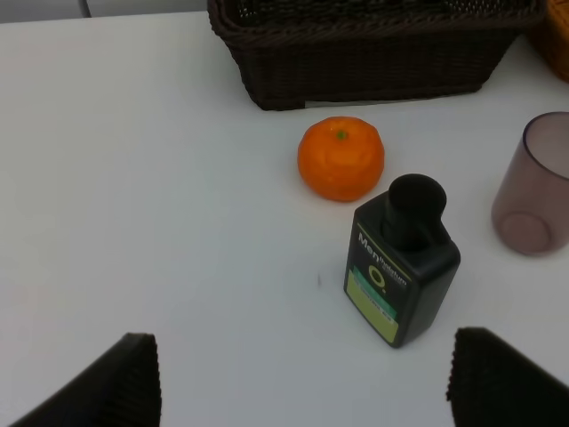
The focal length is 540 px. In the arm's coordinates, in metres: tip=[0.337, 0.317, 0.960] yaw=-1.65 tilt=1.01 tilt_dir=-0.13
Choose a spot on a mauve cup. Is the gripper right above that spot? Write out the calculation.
Mauve cup: pixel (530, 211)
Spot straight below the gripper: below the picture
Gap right in the picture ~ 0.186 m
Gap up in the picture ~ 0.177 m
Picture right, in the arm's axes = (cos(yaw), sin(yaw)) = (cos(-1.65), sin(-1.65)) = (-0.079, -0.997)
Picture up, in the arm's axes = (-sin(yaw), cos(yaw)) = (0.997, -0.079)
Move = gap right * picture right + gap up * picture up = 0.186 * (-0.079, -0.997) + 0.177 * (0.997, -0.079) = (0.162, -0.199) m
New position = tip + move = (0.337, 0.317) + (0.162, -0.199) = (0.499, 0.118) m
Distance to move = sqrt(0.162**2 + (-0.199)**2) = 0.257 m
Lined up (within 0.02 m)? 0.257 >= 0.02, so no
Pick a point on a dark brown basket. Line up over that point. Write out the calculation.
Dark brown basket: pixel (299, 51)
Spot straight below the gripper: below the picture
Gap right in the picture ~ 0.023 m
Gap up in the picture ~ 0.339 m
Picture right, in the arm's axes = (cos(yaw), sin(yaw)) = (cos(-1.65), sin(-1.65)) = (-0.079, -0.997)
Picture up, in the arm's axes = (-sin(yaw), cos(yaw)) = (0.997, -0.079)
Move = gap right * picture right + gap up * picture up = 0.023 * (-0.079, -0.997) + 0.339 * (0.997, -0.079) = (0.336, -0.050) m
New position = tip + move = (0.337, 0.317) + (0.336, -0.050) = (0.673, 0.267) m
Distance to move = sqrt(0.336**2 + (-0.050)**2) = 0.340 m
Lined up already (within 0.02 m)? 0.340 >= 0.02, so no
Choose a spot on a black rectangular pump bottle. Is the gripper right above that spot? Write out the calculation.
Black rectangular pump bottle: pixel (404, 257)
Spot straight below the gripper: below the picture
Gap right in the picture ~ 0.075 m
Gap up in the picture ~ 0.113 m
Picture right, in the arm's axes = (cos(yaw), sin(yaw)) = (cos(-1.65), sin(-1.65)) = (-0.079, -0.997)
Picture up, in the arm's axes = (-sin(yaw), cos(yaw)) = (0.997, -0.079)
Move = gap right * picture right + gap up * picture up = 0.075 * (-0.079, -0.997) + 0.113 * (0.997, -0.079) = (0.107, -0.084) m
New position = tip + move = (0.337, 0.317) + (0.107, -0.084) = (0.444, 0.233) m
Distance to move = sqrt(0.107**2 + (-0.084)**2) = 0.136 m
Lined up (within 0.02 m)? 0.136 >= 0.02, so no
